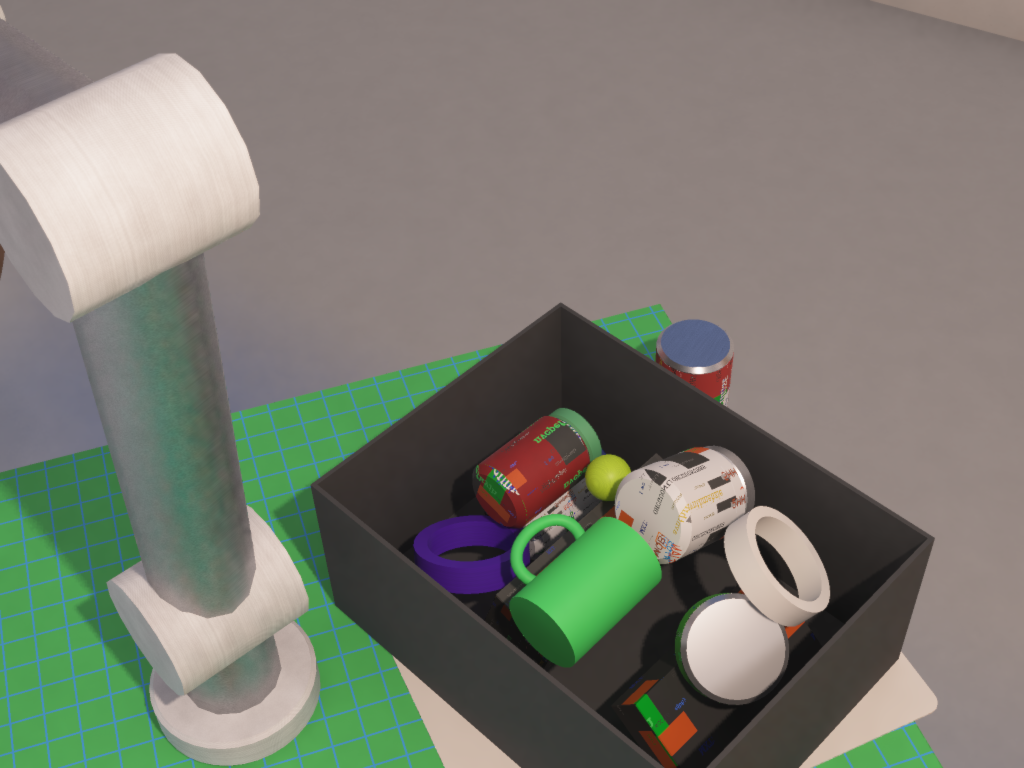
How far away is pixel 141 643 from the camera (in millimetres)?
1115

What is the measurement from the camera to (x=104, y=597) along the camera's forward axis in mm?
1293

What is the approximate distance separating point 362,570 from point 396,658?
0.347 ft

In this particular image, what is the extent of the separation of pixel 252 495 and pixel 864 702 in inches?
23.71

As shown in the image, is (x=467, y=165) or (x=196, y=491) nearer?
(x=196, y=491)

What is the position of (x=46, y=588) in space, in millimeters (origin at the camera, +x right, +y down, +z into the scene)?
(-431, 189, 1302)

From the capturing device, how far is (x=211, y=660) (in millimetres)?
1070

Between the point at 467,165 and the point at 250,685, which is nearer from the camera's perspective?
the point at 250,685

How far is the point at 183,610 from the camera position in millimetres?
1050

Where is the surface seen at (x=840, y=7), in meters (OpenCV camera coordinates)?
(0.790, -0.906, 3.386)

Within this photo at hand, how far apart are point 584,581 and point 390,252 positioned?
1.787 m

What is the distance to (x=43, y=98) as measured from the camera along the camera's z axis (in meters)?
0.787

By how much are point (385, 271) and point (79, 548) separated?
1490 mm

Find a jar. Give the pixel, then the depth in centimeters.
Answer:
(685,500), 110.6 centimeters

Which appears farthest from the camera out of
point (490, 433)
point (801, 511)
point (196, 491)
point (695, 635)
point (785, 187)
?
point (785, 187)

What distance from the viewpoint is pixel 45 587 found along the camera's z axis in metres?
1.302

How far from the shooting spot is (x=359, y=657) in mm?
1239

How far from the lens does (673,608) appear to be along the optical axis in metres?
1.259
